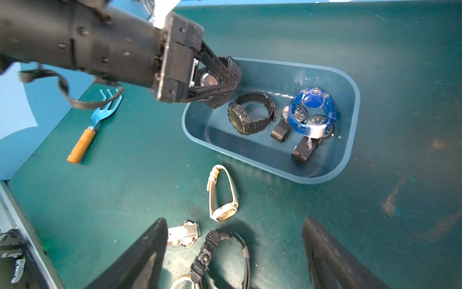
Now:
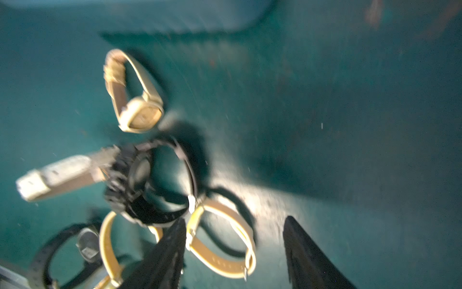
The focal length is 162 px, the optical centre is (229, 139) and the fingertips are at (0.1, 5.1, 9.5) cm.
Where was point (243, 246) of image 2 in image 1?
out of view
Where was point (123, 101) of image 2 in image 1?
[213, 196]
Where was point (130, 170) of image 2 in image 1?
[213, 252]
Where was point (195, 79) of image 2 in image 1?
[263, 198]
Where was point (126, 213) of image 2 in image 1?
[198, 285]
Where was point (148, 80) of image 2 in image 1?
[235, 191]
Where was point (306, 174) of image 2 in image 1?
out of view
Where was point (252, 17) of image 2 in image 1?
[310, 183]
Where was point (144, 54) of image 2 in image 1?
[233, 170]
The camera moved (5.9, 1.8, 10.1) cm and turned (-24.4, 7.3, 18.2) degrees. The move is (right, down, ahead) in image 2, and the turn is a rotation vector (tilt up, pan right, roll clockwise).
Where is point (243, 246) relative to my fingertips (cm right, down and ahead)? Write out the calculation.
In image 1: out of view, so can't triangulate
Estimated depth ≈ 15.8 cm
Right of the camera ≈ 1.3 cm
Down from the camera ≈ 9.7 cm
Offset = (right, down, depth) − fingertips = (1.3, 9.7, 15.8) − (0.1, 5.1, 9.5) = (1.2, 4.6, 6.3) cm
Between the fingers? no
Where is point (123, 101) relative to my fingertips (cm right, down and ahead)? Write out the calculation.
In image 1: (213, 196)
Lens distortion: small
With the camera's turn undone = (213, 196) rotated by (24.4, -7.3, -18.2) degrees = (201, 131)
Disparity in x = 201 − 123 = 78 px
Pixels from centre = 201 − 229 = -28 px
Depth = (focal length × move right − pixels from centre × move ahead) ÷ disparity = (162 × 5.9 − (-28) × 10.1) ÷ 78 = (955.8 − (-282.8)) ÷ 78 = 1238.6 ÷ 78 = 15.9 cm
Right of the camera ≈ -10.5 cm
Down from the camera ≈ -3.4 cm
Offset = (right, down, depth) − fingertips = (-10.5, -3.4, 15.9) − (0.1, 5.1, 9.5) = (-10.6, -8.5, 6.4) cm
Between the fingers? no
